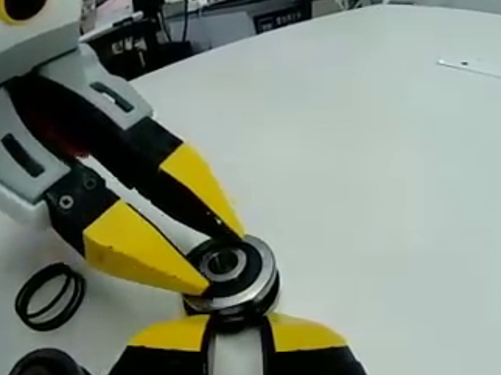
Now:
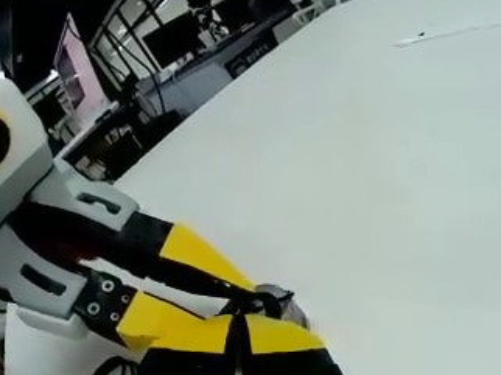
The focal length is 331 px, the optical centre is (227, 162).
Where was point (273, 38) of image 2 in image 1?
[308, 10]
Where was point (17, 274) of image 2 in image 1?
out of view
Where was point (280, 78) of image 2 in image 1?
[312, 47]
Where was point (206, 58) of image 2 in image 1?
[237, 4]
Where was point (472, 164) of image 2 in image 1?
[483, 197]
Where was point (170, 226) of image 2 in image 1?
[178, 142]
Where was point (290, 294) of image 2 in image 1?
[272, 255]
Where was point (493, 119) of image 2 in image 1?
out of view
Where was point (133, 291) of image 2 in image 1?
[114, 198]
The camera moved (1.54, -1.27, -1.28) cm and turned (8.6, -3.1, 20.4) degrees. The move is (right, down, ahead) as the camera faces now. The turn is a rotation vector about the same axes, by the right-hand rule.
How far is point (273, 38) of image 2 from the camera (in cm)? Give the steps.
In image 1: (308, 10)
Lens distortion: too large to triangulate
Depth by eye ≈ 221.1 cm
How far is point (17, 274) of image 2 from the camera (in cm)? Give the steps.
In image 1: out of view, so can't triangulate
Depth by eye ≈ 12.1 cm
